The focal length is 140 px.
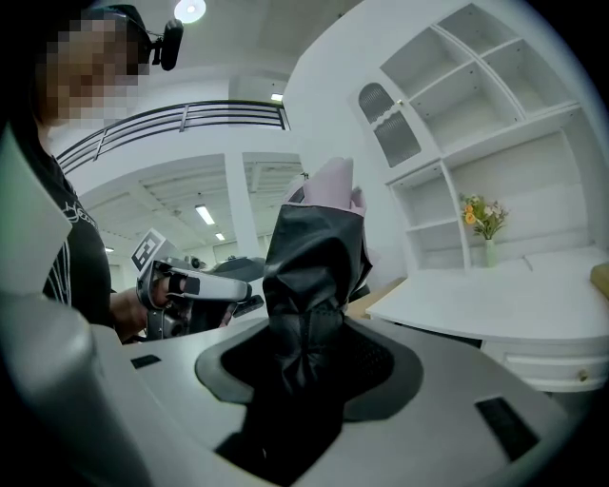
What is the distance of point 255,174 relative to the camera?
2.224 metres

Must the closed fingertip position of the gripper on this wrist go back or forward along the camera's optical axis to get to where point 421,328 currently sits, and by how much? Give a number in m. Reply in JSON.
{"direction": "forward", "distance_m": 0.222}

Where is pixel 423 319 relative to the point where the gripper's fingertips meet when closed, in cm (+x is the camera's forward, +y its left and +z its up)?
(22.8, -36.5, -17.5)

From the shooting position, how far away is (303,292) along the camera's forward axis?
85 millimetres

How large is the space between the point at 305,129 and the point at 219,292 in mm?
2253

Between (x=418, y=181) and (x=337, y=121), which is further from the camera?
(x=337, y=121)

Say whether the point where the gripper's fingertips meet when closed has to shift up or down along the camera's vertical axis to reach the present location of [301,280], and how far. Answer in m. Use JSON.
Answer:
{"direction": "up", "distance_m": 0.031}

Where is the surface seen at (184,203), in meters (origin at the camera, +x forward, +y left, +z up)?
(2.332, 2.472, 0.836)

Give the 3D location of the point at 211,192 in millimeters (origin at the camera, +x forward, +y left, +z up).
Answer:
(2414, 1841, 1009)

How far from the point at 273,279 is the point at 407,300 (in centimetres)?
60.7

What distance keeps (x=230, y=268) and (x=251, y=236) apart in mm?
904

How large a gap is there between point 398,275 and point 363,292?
0.305 metres

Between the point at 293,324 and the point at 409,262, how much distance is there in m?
0.836

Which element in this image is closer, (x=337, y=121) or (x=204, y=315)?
(x=204, y=315)

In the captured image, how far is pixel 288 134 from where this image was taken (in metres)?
1.869

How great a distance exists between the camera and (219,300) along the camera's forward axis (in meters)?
0.141

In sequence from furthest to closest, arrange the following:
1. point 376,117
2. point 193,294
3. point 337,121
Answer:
point 337,121 → point 376,117 → point 193,294

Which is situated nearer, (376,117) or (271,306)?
(271,306)

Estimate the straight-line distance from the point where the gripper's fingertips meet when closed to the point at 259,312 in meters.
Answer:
0.709

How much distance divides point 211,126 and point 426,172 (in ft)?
8.777

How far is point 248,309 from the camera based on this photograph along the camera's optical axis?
66.5 cm

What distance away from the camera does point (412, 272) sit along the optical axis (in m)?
0.686

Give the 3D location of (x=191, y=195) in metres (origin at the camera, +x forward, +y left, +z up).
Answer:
(2.235, 2.185, 0.934)

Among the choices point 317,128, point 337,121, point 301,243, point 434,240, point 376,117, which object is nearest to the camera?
point 301,243

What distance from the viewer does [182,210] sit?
2529 mm

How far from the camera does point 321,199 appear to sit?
0.097 meters

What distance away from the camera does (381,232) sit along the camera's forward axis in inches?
42.31
